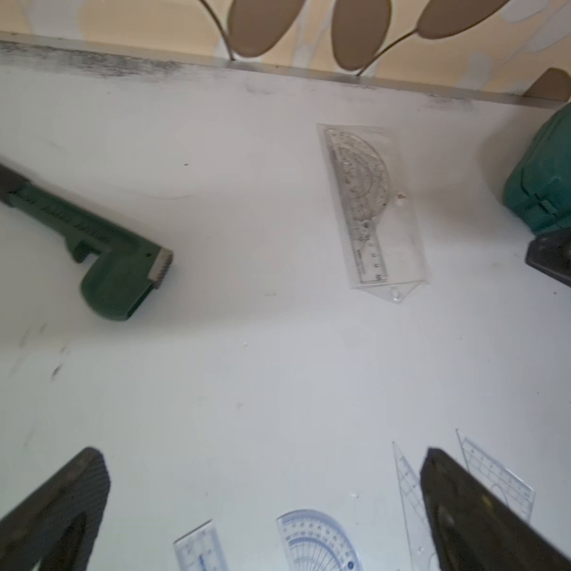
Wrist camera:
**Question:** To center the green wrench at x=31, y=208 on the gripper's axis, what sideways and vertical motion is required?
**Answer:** left: 16.8 cm, then up: 3.1 cm

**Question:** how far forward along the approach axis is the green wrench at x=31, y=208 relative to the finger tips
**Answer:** around 16.6 cm

